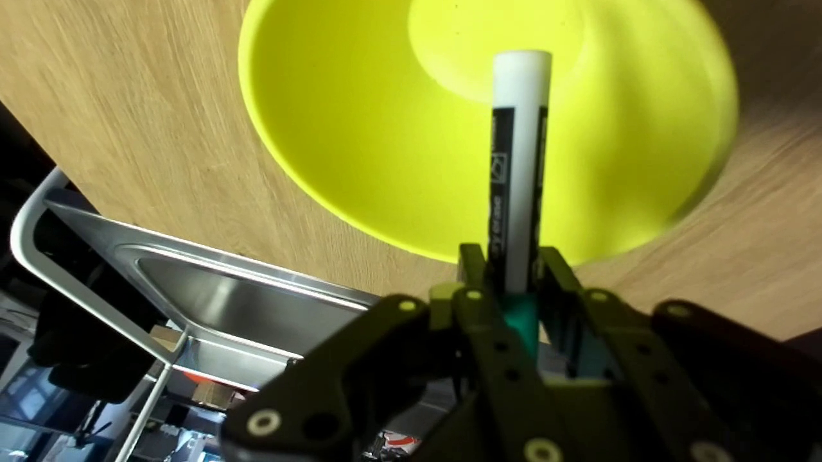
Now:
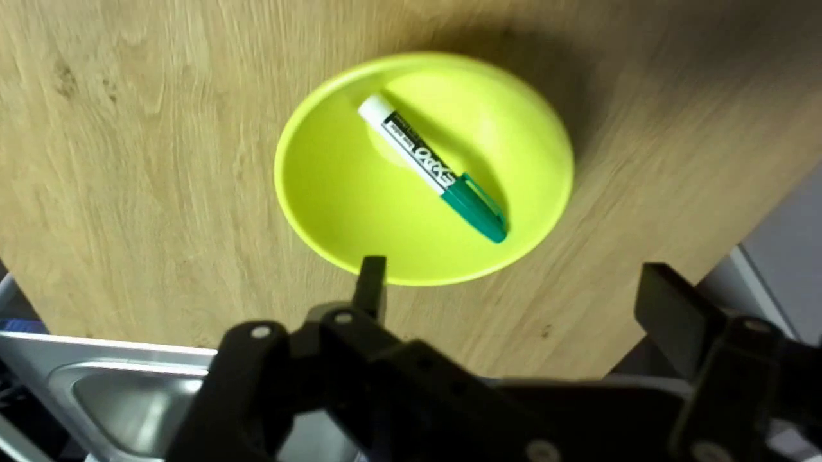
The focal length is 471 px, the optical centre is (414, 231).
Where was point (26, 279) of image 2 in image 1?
[63, 162]
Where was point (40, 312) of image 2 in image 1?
[86, 195]
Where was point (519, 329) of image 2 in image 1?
hidden
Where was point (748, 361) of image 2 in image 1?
on the gripper
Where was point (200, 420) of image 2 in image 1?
on the gripper
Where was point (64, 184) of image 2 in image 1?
[64, 66]
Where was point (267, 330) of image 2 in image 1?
on the gripper
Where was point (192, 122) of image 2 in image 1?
[183, 1]
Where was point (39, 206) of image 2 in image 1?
[49, 88]
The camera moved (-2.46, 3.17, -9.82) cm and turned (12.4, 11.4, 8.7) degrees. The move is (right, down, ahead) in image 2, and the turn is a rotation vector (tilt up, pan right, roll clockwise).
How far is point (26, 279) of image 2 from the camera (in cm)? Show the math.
In image 1: (63, 162)
Lens distortion: small
Corrected for the turn = (63, 162) rotated by (-12.4, -11.4, -8.7) degrees = (-113, 334)
Parallax in x = -113 - 26 = -139 px
Pixels from centre = -113 - 414 = -527 px
Depth = (focal length * move right - pixels from centre * move ahead) / parallax = (471 * (-2.46) - (-527) * (-9.82)) / (-139) = (-1158.66 - 5175.14) / (-139) = -6333.8 / (-139) = 45.6 cm
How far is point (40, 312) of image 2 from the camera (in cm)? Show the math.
In image 1: (86, 195)
Lens distortion: small
Corrected for the turn = (86, 195) rotated by (-12.4, -11.4, -8.7) degrees = (-81, 370)
Parallax in x = -81 - 40 = -121 px
Pixels from centre = -81 - 414 = -495 px
Depth = (focal length * move right - pixels from centre * move ahead) / parallax = (471 * (-2.46) - (-495) * (-9.82)) / (-121) = (-1158.66 - 4860.9) / (-121) = -6019.56 / (-121) = 49.7 cm
